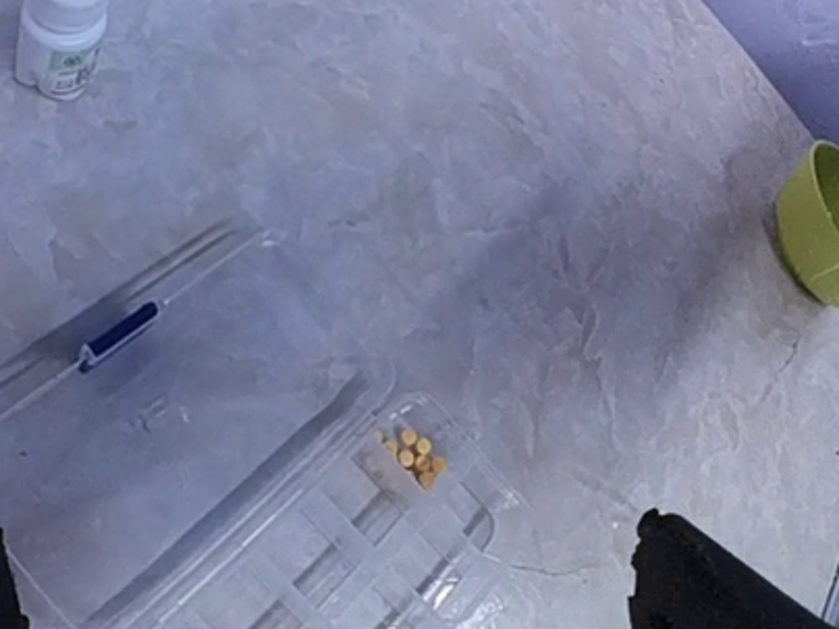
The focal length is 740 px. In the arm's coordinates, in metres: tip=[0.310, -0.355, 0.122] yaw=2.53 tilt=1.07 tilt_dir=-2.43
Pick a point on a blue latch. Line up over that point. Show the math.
Blue latch: at (123, 331)
Going straight down, the gripper lands at: (161, 596)
Gap right in the image ≈ -0.019 m
Gap up in the image ≈ 0.072 m
Image right, in the arm's axes = (cos(yaw), sin(yaw)) = (cos(2.53), sin(2.53)) = (-0.819, 0.574)
Image up, in the arm's axes = (-sin(yaw), cos(yaw)) = (-0.574, -0.819)
Move = gap right · image right + gap up · image up = -0.019 · (-0.819, 0.574) + 0.072 · (-0.574, -0.819) = (-0.026, -0.070) m
Target = tip + move = (0.310, -0.355) + (-0.026, -0.070) = (0.284, -0.425) m
Distance to move = √((-0.026)² + (-0.070)²) = 0.075 m
Lined up already (within 0.02 m)? 0.075 ≥ 0.02, so no
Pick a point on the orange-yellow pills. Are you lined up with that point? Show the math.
Orange-yellow pills: at (412, 451)
Going straight down, the gripper lands at: (161, 596)
Gap right in the image ≈ 0.082 m
Gap up in the image ≈ 0.050 m
Image right, in the arm's axes = (cos(yaw), sin(yaw)) = (cos(2.53), sin(2.53)) = (-0.819, 0.574)
Image up, in the arm's axes = (-sin(yaw), cos(yaw)) = (-0.574, -0.819)
Move = gap right · image right + gap up · image up = 0.082 · (-0.819, 0.574) + 0.050 · (-0.574, -0.819) = (-0.096, 0.006) m
Target = tip + move = (0.310, -0.355) + (-0.096, 0.006) = (0.214, -0.349) m
Distance to move = √((-0.096)² + 0.006²) = 0.096 m
Lined up (within 0.02 m)? 0.096 ≥ 0.02, so no
